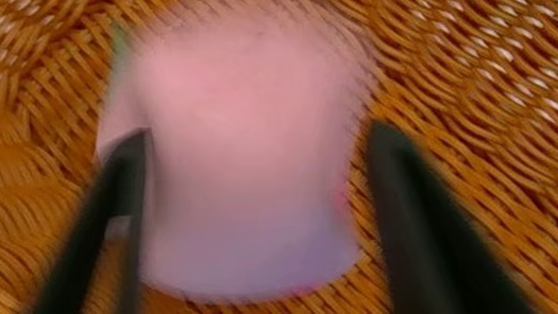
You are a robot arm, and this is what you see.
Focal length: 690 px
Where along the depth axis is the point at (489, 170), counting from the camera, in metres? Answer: 0.296
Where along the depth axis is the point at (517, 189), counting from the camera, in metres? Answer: 0.294
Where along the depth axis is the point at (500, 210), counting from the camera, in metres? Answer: 0.291
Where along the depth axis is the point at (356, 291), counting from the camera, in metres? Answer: 0.279
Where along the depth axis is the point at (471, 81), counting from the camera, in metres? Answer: 0.284
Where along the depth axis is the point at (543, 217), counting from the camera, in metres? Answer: 0.291
